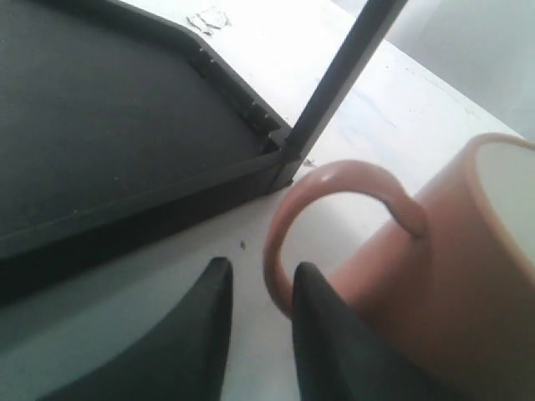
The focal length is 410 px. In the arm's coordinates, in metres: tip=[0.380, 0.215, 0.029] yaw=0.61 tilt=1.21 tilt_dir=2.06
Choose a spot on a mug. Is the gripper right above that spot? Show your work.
Mug: pixel (451, 251)
Where the gripper would land: (233, 340)
Offset right in the image ≈ 0.042 m
Offset up in the image ≈ 0.002 m
Image right, in the arm's axes = (cos(yaw), sin(yaw)) = (cos(0.61), sin(0.61)) = (0.820, 0.573)
Image up, in the arm's axes = (-sin(yaw), cos(yaw)) = (-0.573, 0.820)
Move = offset right × image right + offset up × image up = 0.042 × (0.820, 0.573) + 0.002 × (-0.573, 0.820) = (0.033, 0.026) m
Target = tip + move = (0.380, 0.215) + (0.033, 0.026) = (0.413, 0.241) m
Distance to move = √(0.033² + 0.026²) = 0.042 m
Lined up (within 0.02 m)? 0.042 ≥ 0.02, so no
